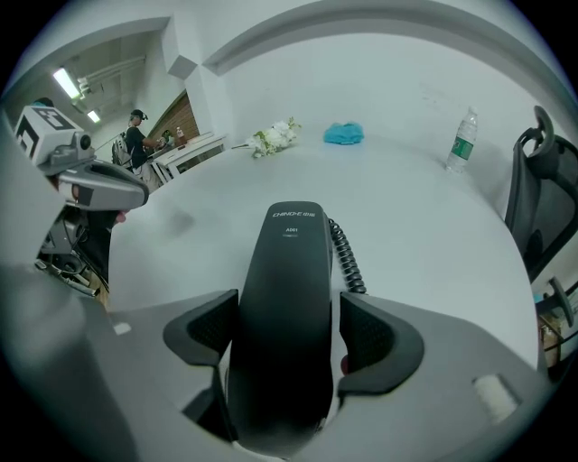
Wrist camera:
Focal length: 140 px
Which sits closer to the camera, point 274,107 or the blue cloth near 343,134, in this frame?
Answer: The blue cloth near 343,134.
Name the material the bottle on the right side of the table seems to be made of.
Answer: Clear plastic
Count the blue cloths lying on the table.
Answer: There is one blue cloth on the table.
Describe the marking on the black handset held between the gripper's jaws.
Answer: It has small, light-coloured lettering printed near its top end.
